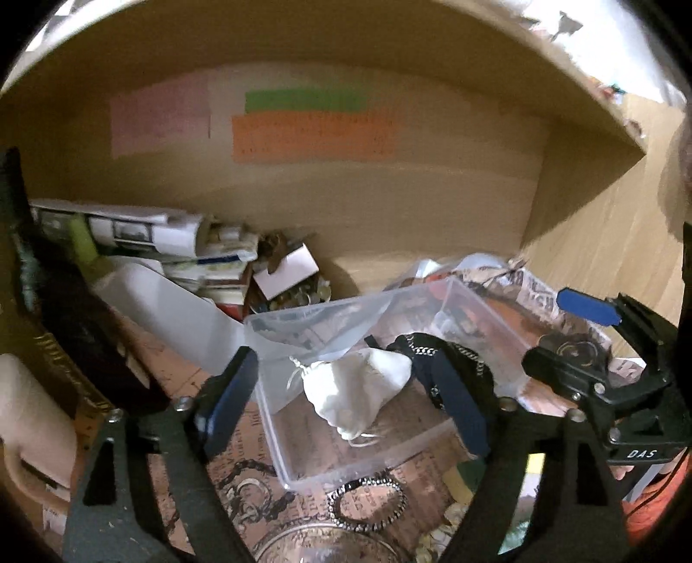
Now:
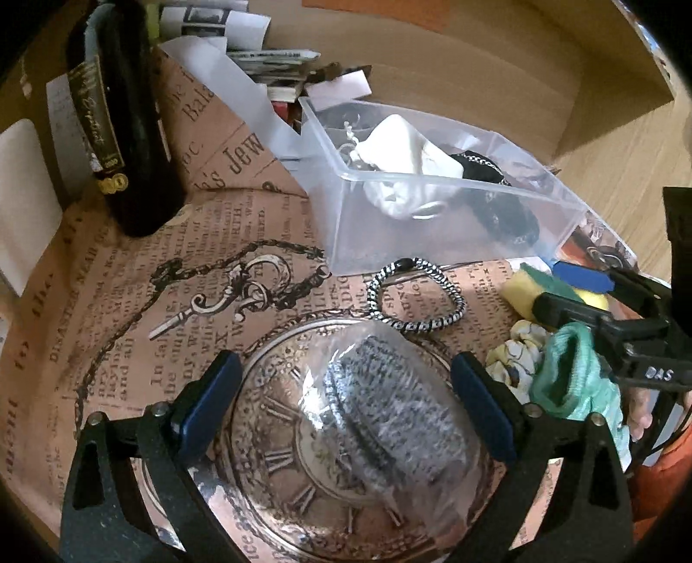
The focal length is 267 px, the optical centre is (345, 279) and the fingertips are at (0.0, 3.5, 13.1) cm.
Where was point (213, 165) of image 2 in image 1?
[186, 390]
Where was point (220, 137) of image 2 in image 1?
[185, 374]
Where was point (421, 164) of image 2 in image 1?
[363, 386]
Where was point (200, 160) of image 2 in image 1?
[174, 385]
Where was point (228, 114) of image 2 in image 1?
[184, 360]
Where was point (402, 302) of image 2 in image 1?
[355, 504]
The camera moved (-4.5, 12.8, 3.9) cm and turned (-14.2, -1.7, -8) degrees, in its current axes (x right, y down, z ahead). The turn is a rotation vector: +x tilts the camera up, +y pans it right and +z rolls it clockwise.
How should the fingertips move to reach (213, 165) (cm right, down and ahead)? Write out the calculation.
In image 1: (186, 390)
Lens distortion: too large to triangulate
Depth by eye ~ 19.0 cm
Right of the camera ~ -11.2 cm
Down from the camera ~ -9.7 cm
Offset = (right, down, depth) - fingertips = (-11.2, -9.7, 19.0) - (0.0, 3.5, 13.1) = (-11.2, -13.2, 5.9) cm
Would the fingertips close on that exact spot? no
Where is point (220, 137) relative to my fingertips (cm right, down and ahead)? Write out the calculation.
In image 1: (185, 374)
Lens distortion: too large to triangulate
Depth by eye ~ 17.5 cm
Right of the camera ~ -10.1 cm
Down from the camera ~ -11.4 cm
Offset = (right, down, depth) - fingertips = (-10.1, -11.4, 17.5) - (0.0, 3.5, 13.1) = (-10.1, -14.9, 4.4) cm
Would the fingertips close on that exact spot? no
